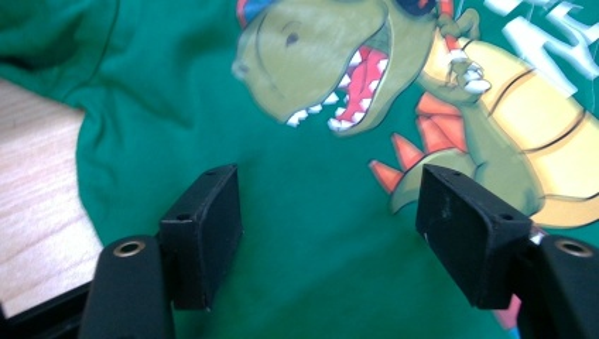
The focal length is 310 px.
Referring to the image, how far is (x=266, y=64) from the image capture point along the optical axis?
0.433 ft

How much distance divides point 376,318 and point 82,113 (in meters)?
0.12

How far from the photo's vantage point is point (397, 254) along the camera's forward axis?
0.337 feet

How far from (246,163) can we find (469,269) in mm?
77

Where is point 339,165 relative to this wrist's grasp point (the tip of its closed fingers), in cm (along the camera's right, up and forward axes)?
(0.5, 0.9, 0.2)

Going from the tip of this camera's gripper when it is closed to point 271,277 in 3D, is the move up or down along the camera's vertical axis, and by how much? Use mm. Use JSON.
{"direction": "down", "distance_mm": 27}

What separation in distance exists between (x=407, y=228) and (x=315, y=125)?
0.170ft

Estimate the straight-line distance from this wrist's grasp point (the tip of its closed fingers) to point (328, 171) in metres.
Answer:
0.007

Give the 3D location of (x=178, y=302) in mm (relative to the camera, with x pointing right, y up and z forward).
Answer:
(-27, -29, 68)

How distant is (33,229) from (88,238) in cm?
2.0

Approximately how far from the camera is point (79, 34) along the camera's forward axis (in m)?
0.12

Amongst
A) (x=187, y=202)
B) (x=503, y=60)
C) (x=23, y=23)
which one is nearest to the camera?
(x=187, y=202)

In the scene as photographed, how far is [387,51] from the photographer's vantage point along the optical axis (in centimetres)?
14.0

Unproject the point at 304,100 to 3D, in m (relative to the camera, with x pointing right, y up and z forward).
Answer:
(0.002, 0.028, 0.127)

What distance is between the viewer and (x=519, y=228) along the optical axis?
63mm

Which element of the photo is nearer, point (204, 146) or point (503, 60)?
point (204, 146)

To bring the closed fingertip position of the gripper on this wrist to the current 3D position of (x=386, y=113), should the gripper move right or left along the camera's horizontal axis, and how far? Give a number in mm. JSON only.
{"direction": "right", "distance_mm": 26}

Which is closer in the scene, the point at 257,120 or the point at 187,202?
the point at 187,202

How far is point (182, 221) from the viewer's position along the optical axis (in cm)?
6.5

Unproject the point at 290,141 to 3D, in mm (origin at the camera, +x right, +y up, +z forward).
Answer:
(-4, 11, 118)

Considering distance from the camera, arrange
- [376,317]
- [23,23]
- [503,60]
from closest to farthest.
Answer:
1. [376,317]
2. [23,23]
3. [503,60]

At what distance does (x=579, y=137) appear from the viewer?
0.420ft

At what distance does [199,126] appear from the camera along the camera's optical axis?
102mm

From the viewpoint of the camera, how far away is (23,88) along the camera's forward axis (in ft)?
0.40

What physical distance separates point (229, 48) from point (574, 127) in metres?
0.15

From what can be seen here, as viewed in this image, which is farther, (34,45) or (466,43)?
(466,43)

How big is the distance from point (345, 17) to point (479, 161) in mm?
88
